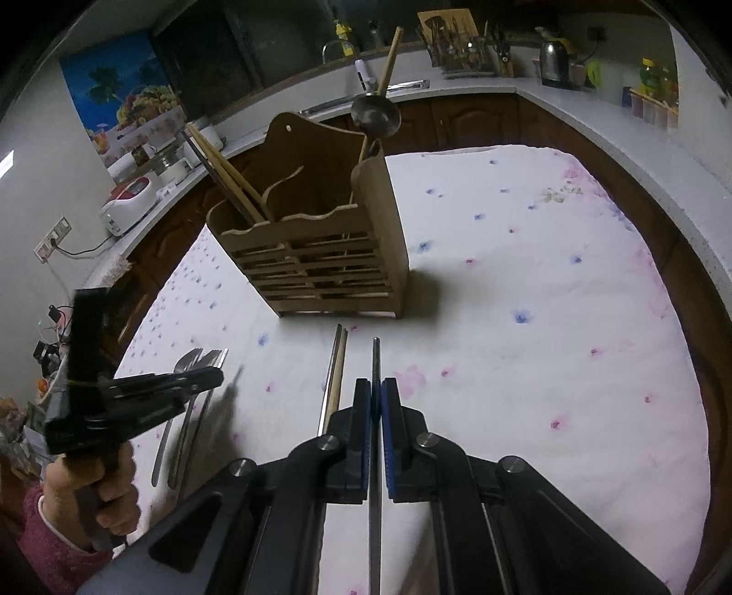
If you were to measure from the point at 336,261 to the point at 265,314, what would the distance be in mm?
140

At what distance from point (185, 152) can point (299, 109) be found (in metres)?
0.759

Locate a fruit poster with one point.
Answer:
(123, 100)

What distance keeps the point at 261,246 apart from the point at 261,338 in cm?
11.1

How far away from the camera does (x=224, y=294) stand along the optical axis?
0.360m

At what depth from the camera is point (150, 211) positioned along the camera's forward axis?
983mm

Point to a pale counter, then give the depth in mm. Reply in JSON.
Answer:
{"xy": [466, 87], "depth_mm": 772}

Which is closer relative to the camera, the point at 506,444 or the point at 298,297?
the point at 506,444

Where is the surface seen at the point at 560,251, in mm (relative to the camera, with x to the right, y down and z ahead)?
(197, -64, 242)

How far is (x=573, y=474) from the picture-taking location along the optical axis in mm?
128

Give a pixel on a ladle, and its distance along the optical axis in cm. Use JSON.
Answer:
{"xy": [374, 114], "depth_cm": 14.8}

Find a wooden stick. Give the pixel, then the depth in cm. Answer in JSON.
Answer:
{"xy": [336, 366], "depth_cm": 23.9}

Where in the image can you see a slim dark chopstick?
(375, 362)

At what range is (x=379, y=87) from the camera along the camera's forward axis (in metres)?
0.150

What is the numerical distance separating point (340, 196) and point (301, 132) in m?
0.067

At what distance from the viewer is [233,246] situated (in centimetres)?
22.3

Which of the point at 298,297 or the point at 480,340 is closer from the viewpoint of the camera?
the point at 480,340

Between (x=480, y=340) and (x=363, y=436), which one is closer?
(x=363, y=436)

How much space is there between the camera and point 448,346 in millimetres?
220

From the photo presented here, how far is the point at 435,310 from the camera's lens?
24.6 centimetres

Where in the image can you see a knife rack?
(453,46)

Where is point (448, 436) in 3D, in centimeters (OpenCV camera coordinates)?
(5.2, 8.5, 17.6)

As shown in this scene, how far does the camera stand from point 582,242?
0.239 metres
